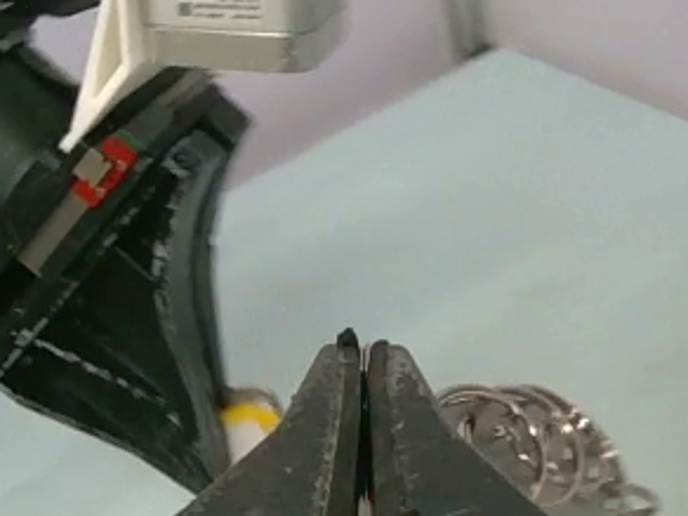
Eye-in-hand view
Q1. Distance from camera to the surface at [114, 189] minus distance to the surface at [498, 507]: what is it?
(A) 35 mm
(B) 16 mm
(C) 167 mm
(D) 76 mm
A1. (C)

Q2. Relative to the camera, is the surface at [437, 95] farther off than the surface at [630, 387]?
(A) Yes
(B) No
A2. (A)

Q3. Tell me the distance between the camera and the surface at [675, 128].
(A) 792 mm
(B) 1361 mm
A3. (A)

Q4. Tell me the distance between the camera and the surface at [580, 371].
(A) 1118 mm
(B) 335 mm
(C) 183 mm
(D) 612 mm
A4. (D)

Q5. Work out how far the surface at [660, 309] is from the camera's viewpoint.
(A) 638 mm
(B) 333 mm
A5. (A)

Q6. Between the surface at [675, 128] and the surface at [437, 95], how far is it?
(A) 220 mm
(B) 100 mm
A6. (A)

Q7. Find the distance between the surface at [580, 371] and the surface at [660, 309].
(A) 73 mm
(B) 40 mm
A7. (A)

